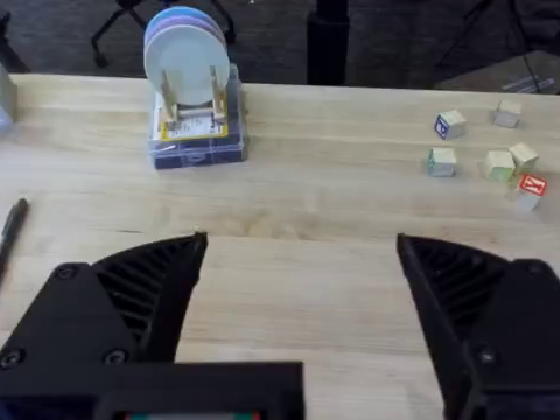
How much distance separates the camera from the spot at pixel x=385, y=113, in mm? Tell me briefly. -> Approximately 676 millimetres.
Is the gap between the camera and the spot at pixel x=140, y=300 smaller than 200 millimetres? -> yes
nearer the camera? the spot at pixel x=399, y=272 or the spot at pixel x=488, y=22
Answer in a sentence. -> I'd say the spot at pixel x=399, y=272.
